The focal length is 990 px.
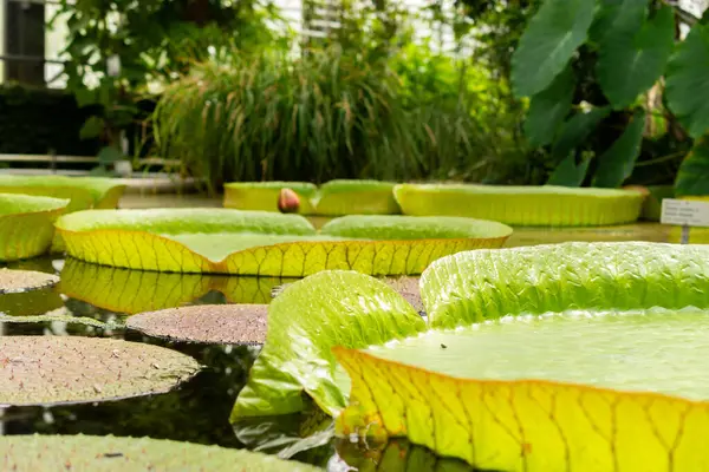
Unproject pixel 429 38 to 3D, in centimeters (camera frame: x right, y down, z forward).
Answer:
(72, -189, 945)

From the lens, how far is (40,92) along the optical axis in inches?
388

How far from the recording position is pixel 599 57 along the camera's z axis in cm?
535

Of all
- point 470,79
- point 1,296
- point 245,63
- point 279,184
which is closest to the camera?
point 1,296

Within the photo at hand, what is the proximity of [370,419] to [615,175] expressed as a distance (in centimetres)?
471

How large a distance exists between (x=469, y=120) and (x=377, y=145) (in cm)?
123

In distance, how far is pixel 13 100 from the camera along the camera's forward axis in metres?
9.68

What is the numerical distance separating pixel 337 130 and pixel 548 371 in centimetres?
417

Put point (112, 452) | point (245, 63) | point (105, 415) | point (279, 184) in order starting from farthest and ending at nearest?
point (245, 63) > point (279, 184) > point (105, 415) > point (112, 452)

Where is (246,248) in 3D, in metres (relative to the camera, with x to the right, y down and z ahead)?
(-0.25, 0.03, 2.32)

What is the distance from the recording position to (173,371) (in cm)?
119

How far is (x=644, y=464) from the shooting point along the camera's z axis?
78 cm

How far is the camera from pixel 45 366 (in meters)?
1.14

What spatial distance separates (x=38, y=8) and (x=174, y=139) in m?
6.21

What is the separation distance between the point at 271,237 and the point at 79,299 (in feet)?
2.59

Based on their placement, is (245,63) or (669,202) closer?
(669,202)

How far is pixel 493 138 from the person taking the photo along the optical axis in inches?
254

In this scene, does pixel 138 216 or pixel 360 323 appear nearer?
pixel 360 323

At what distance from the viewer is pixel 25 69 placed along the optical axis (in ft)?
35.6

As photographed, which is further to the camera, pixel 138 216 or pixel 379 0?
pixel 379 0

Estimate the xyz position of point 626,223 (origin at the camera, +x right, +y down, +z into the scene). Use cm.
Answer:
(134, -6, 484)

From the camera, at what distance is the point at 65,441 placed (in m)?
0.79

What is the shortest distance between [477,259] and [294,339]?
0.46m
